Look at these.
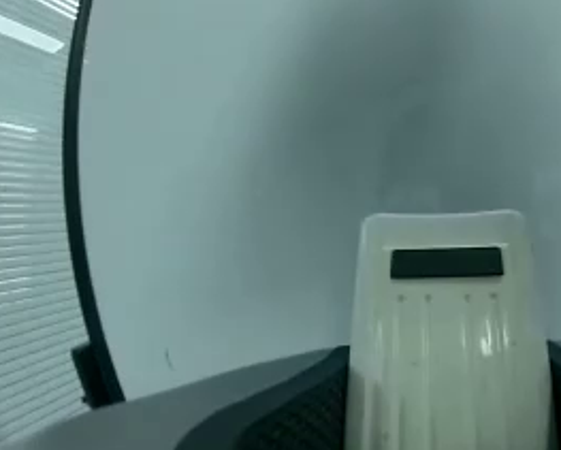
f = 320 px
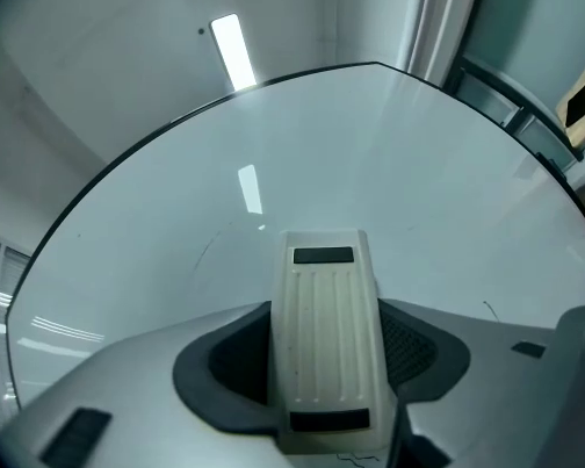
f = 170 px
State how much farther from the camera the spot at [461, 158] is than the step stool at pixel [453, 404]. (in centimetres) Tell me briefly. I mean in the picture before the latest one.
Just about 13.1 centimetres.

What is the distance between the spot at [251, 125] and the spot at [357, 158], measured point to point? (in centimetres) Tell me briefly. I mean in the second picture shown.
Best guess: 13.4 centimetres.

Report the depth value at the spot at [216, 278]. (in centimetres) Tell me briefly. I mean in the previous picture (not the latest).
The spot at [216, 278] sits about 25.2 centimetres away.

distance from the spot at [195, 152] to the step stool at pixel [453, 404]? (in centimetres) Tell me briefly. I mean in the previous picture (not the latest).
Best guess: 23.6 centimetres.

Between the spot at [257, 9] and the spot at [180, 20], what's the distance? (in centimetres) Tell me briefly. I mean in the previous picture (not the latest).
My estimate is 6.8 centimetres.

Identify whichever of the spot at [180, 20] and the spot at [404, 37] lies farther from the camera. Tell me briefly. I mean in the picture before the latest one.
The spot at [180, 20] sits farther back.

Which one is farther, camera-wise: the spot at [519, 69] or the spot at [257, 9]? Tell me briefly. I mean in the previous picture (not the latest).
Probably the spot at [257, 9].

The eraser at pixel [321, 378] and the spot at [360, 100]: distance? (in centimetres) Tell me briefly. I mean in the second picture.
Somewhere around 31.8 centimetres.

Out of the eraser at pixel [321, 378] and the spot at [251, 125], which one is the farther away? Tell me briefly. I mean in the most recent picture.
The spot at [251, 125] is the farther one.

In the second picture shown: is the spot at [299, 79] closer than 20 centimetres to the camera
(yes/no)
no

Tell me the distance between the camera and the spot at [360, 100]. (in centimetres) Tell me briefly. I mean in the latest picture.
Depth: 21.1 centimetres.

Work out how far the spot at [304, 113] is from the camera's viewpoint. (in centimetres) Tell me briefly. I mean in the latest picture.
Roughly 19.4 centimetres from the viewpoint.

